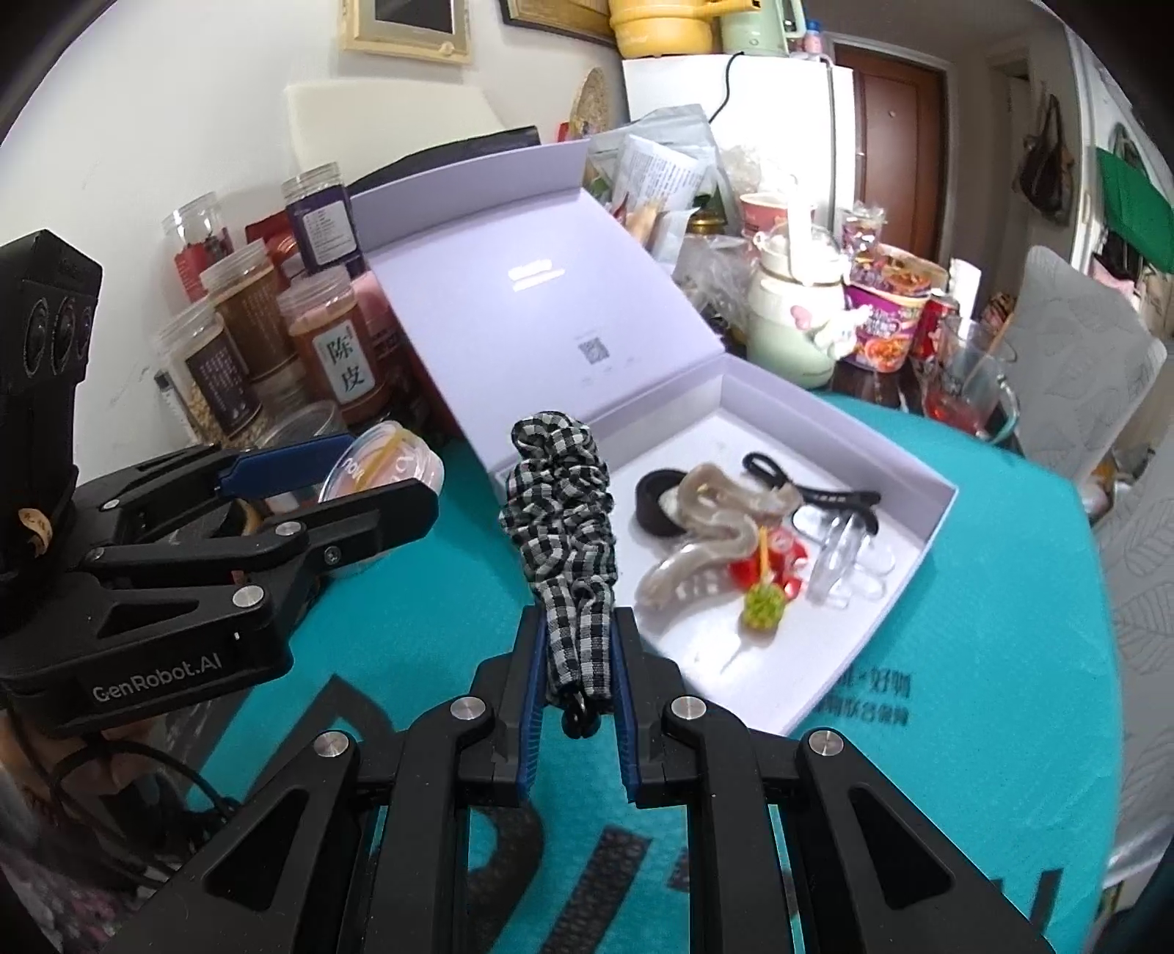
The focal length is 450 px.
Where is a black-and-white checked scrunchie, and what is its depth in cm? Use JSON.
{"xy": [556, 508], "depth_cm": 12.9}
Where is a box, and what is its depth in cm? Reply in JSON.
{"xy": [523, 299], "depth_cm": 31.4}
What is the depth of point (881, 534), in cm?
26.6
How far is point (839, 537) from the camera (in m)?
0.252
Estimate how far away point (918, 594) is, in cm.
23.3
